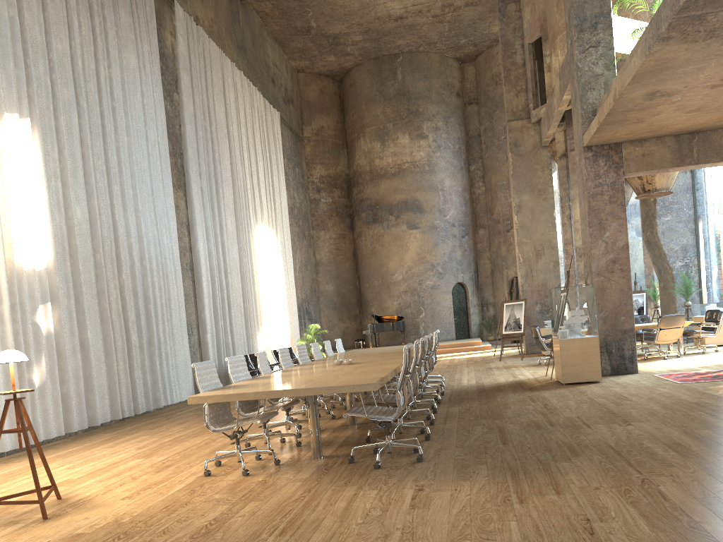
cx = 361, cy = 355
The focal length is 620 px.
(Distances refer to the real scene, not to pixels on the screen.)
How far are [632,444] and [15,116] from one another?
846cm

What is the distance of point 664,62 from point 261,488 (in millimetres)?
6370

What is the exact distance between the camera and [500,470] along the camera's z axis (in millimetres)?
4820

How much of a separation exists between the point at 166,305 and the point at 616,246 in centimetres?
820

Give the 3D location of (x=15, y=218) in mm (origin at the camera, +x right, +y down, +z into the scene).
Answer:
(-4498, -1773, 8059)

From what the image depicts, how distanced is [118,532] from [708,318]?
42.7 feet

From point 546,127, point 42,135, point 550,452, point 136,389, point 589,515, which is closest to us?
point 589,515

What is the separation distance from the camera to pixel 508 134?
56.5ft

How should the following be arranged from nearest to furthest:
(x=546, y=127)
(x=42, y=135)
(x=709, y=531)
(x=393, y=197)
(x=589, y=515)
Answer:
(x=709, y=531) < (x=589, y=515) < (x=42, y=135) < (x=546, y=127) < (x=393, y=197)

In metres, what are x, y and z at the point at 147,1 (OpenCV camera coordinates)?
(-4.24, -7.01, 12.31)

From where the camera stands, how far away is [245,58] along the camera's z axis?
728 inches

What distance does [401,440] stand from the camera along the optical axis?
5631 mm

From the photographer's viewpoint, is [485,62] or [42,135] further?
[485,62]

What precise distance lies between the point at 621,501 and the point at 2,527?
4.27 meters

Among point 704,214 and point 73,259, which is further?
point 704,214

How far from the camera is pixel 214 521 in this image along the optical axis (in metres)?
4.17

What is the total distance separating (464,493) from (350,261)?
22393 mm

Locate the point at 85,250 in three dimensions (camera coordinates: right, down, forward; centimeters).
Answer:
(-425, -162, 957)

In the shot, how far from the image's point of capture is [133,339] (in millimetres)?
10697

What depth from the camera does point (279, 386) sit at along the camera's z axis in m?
5.38

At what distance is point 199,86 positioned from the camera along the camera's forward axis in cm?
1449

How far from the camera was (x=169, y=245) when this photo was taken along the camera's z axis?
40.4 feet

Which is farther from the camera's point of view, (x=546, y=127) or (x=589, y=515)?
(x=546, y=127)
